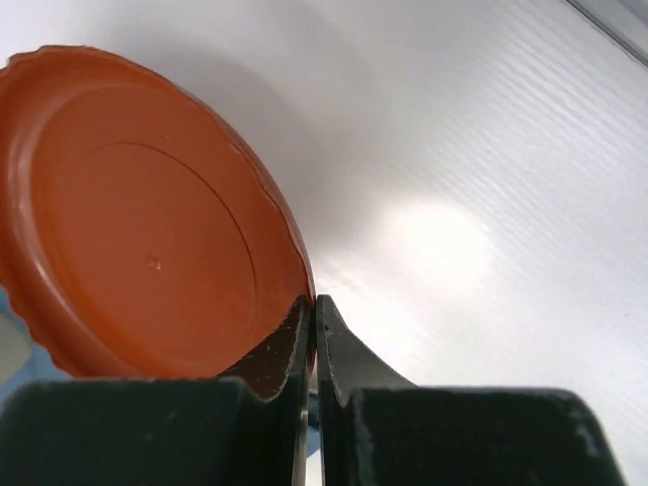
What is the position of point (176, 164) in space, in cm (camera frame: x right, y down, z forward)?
(-5.7, -3.2, 15.2)

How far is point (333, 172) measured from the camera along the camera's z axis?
19.9 centimetres

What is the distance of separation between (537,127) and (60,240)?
222 mm

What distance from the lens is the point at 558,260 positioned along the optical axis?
0.188 meters

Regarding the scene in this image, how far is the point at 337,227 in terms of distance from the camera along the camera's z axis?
0.212m

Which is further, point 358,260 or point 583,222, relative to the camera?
point 358,260

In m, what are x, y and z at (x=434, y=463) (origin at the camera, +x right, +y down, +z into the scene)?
(0.008, 0.016, 0.030)

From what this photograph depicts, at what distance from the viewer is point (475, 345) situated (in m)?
0.221

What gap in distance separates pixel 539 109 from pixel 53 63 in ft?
0.615

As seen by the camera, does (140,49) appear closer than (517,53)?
No

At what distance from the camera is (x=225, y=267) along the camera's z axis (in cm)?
16.6

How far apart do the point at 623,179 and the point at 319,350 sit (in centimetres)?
15.5

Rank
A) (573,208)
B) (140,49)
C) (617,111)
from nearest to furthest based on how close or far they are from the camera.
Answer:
(617,111) < (573,208) < (140,49)

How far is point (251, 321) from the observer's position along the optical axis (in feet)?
0.559

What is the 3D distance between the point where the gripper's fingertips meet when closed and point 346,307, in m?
0.088

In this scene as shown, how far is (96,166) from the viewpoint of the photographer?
164mm

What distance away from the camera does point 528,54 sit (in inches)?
6.11

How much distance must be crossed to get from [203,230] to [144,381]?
13.4cm

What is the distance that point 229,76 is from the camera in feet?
0.632

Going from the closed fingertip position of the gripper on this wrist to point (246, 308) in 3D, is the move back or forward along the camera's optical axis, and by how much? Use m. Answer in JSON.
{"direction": "forward", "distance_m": 0.020}

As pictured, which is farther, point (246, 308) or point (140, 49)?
point (140, 49)

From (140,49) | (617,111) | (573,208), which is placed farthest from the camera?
(140,49)

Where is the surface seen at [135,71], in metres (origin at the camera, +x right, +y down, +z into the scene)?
(-0.064, -0.060, 0.134)

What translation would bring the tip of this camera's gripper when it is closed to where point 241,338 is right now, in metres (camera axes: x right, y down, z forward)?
(-0.032, 0.020, 0.025)

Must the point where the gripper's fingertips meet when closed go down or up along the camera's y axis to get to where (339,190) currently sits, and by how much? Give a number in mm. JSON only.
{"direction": "up", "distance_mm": 48}

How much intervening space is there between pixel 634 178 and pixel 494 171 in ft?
0.181

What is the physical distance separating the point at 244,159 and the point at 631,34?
14.9 cm
